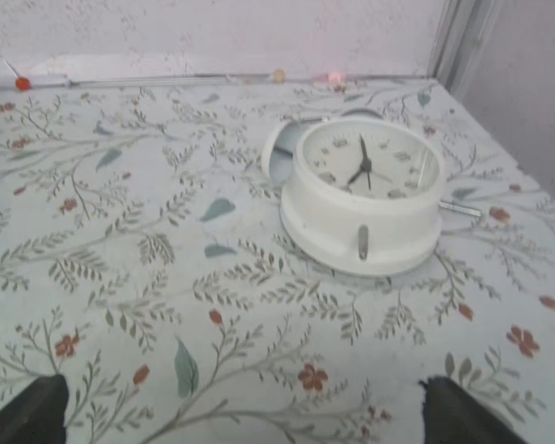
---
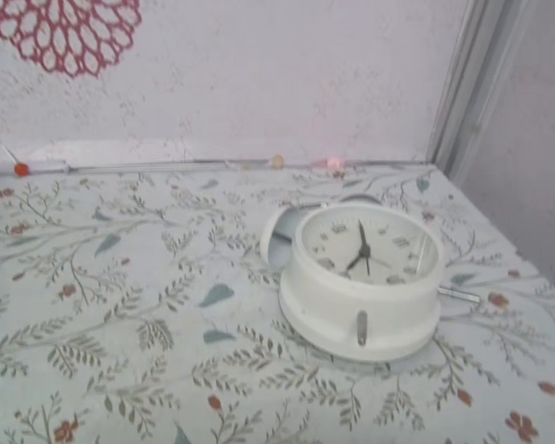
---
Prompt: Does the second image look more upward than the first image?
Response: yes

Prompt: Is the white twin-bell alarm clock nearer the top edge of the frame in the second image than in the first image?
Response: no

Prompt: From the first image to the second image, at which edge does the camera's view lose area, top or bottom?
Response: bottom

